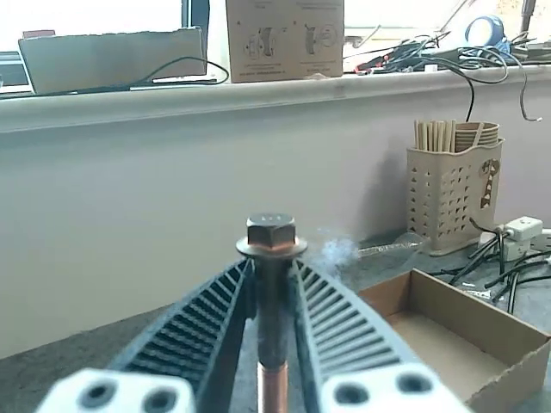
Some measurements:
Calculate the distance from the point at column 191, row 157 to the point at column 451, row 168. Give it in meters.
0.362 meters
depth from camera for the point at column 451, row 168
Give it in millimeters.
554 millimeters
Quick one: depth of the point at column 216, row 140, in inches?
19.3 inches
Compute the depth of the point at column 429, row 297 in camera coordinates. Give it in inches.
17.1 inches
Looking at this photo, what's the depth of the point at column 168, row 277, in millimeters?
501 millimeters
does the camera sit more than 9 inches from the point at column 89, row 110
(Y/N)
Y
